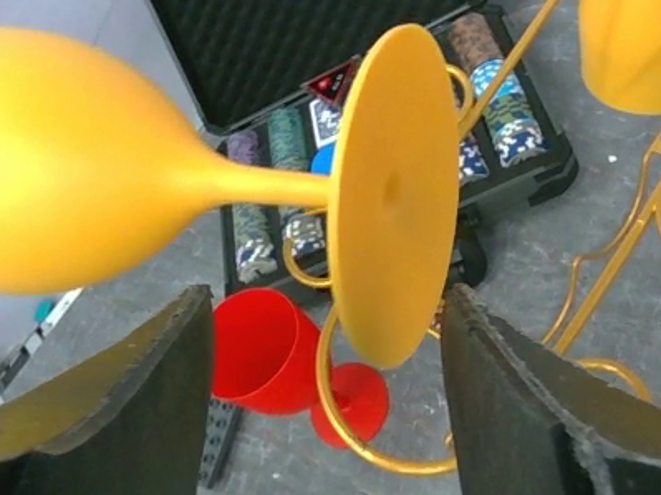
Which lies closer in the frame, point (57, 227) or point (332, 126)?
point (57, 227)

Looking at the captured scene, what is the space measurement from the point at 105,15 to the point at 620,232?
61.2 centimetres

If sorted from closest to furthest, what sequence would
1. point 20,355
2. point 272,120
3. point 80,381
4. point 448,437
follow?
point 80,381 < point 448,437 < point 272,120 < point 20,355

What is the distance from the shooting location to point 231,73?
0.768m

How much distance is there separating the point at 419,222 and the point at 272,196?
1.50 inches

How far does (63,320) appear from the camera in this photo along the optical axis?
0.855m

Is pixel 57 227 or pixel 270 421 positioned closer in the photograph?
pixel 57 227

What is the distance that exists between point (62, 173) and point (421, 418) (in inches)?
18.40

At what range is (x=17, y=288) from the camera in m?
0.200

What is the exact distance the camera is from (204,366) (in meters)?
0.127

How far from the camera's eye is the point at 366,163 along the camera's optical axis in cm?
13.9

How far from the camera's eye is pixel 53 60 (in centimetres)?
18.6

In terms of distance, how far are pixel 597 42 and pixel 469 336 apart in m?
0.335

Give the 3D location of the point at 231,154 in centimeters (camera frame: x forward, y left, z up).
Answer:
(73.7, 10.2, 9.7)

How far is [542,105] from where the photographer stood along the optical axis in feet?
1.961

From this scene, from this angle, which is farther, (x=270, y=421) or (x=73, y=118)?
(x=270, y=421)

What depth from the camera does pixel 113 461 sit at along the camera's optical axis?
0.077 metres

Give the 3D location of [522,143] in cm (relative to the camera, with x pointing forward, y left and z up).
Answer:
(57.9, -15.6, 8.5)

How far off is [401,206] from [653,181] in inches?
19.40

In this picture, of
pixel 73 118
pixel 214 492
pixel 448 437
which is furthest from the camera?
pixel 214 492

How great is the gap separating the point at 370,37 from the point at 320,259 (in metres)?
0.248

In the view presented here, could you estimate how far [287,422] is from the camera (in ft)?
2.135

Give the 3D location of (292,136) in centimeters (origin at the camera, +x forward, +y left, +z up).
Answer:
(71.4, 3.8, 11.2)
